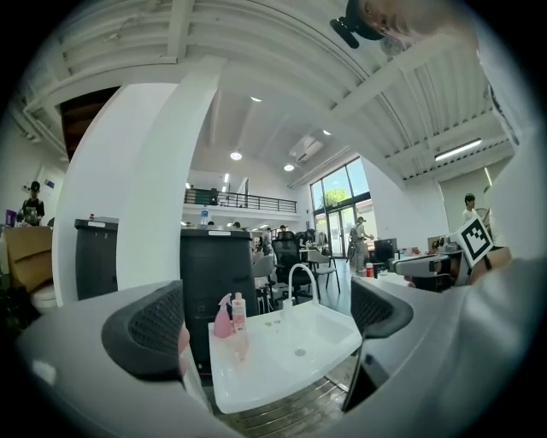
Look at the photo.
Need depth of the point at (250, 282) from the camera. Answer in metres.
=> 0.82 m
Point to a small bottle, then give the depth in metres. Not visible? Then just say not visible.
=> (239, 312), 0.52 m
